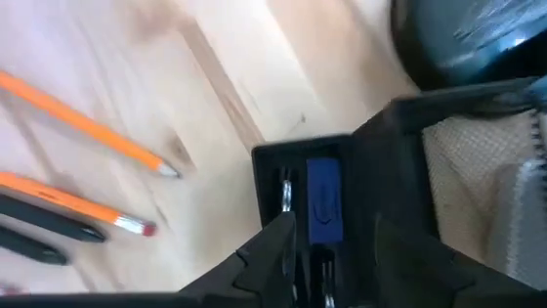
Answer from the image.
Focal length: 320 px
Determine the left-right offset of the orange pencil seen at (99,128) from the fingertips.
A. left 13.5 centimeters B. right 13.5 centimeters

A

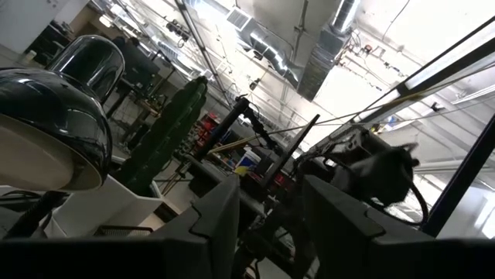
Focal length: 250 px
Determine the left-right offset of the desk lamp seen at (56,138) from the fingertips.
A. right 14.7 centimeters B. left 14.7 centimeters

B

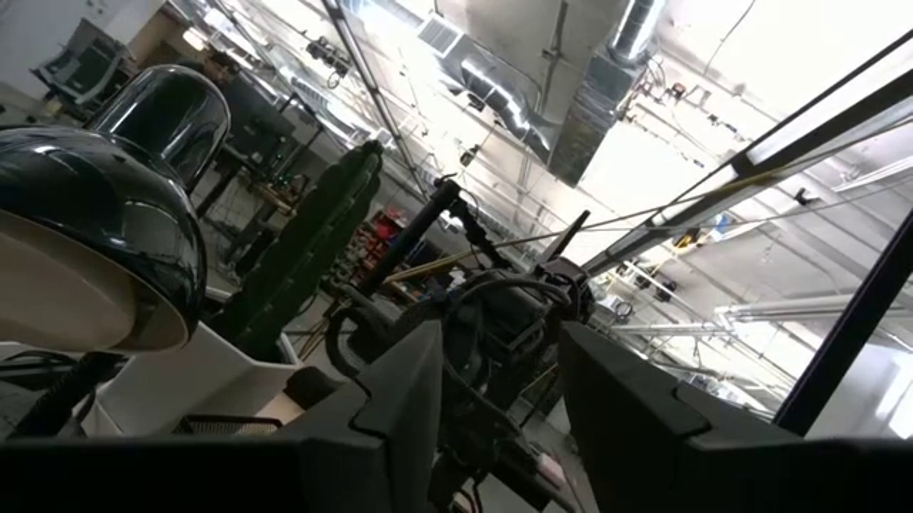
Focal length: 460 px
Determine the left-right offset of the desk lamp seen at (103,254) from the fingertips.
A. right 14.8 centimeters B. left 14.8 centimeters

B

